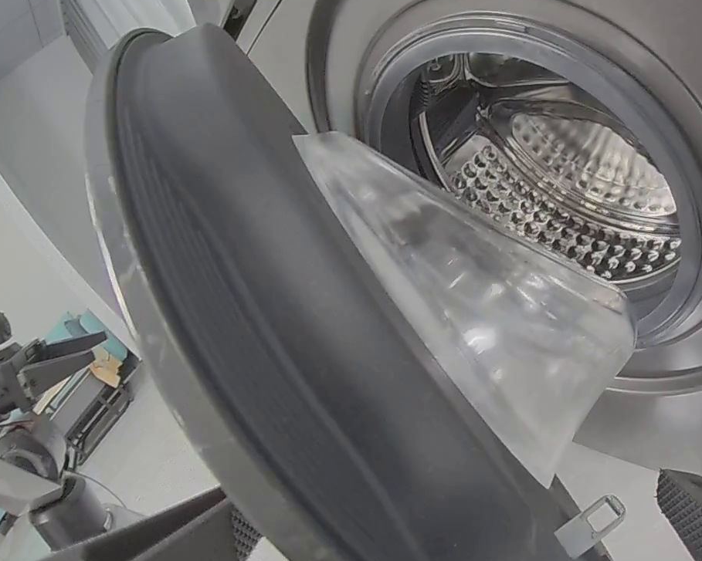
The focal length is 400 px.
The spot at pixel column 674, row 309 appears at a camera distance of 22.2 cm.
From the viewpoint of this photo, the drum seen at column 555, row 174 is 54.6 cm away.
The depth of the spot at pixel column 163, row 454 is 154.0 cm.
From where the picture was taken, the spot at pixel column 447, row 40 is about 22.4 cm away.
